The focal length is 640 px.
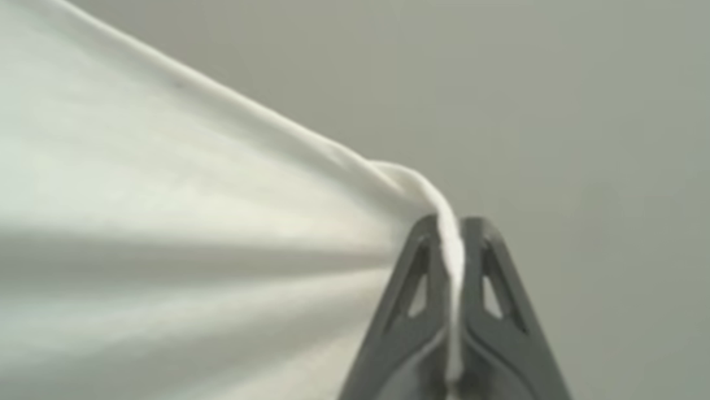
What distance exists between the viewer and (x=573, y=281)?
0.395 m

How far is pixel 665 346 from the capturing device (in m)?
0.401

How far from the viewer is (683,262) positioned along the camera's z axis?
37.9 centimetres

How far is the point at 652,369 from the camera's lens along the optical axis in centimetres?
40.9

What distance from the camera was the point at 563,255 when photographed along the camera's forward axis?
393 mm
